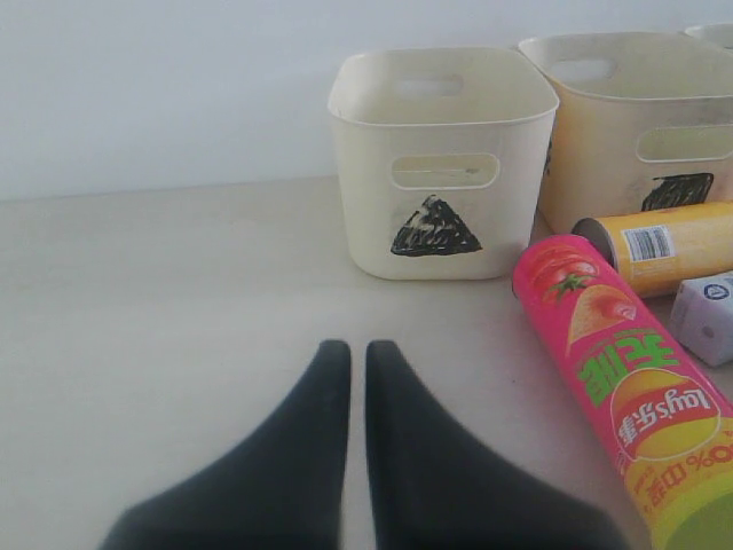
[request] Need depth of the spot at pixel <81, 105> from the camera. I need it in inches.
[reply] 23.8 in.
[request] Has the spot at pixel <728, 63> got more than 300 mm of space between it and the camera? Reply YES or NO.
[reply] YES.
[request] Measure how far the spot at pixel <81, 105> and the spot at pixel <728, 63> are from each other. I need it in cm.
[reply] 63.9 cm.
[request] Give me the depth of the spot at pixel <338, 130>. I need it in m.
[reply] 0.412 m.
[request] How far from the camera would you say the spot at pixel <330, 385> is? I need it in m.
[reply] 0.092 m.
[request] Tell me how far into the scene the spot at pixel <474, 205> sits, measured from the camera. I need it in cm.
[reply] 42.2 cm.
